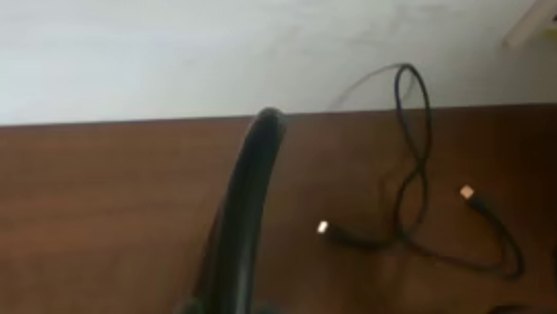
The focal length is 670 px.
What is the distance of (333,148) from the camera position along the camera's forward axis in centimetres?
84.9

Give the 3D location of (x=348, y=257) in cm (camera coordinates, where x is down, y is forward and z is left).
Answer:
(11.0, 75.9, -7.6)

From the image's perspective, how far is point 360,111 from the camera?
906 millimetres

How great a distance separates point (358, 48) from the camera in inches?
30.66

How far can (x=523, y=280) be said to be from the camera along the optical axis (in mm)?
837

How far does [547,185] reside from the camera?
0.959m

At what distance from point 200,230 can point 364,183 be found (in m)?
0.229

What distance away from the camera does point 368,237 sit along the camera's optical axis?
2.582ft

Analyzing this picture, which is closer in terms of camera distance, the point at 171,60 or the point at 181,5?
the point at 181,5

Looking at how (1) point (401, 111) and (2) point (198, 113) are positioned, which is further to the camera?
(1) point (401, 111)

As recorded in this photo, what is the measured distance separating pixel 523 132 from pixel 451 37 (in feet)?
0.874

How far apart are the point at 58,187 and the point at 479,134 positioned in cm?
59.5

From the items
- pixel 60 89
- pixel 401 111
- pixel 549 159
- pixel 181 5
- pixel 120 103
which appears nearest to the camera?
pixel 181 5

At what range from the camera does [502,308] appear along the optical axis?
79.9cm

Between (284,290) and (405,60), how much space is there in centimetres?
32.6

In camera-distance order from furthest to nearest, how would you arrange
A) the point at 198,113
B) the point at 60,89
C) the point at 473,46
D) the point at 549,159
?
the point at 549,159, the point at 473,46, the point at 198,113, the point at 60,89

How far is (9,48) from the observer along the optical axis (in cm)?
59.8

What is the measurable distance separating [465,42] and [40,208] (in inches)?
21.33

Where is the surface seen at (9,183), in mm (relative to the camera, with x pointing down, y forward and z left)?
(26, 655, 269)

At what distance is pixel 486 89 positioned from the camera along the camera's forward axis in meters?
0.967

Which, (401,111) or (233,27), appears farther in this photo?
(401,111)

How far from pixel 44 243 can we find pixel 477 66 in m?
0.597

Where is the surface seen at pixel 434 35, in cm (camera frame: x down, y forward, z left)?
(-14.8, 80.9, -18.8)
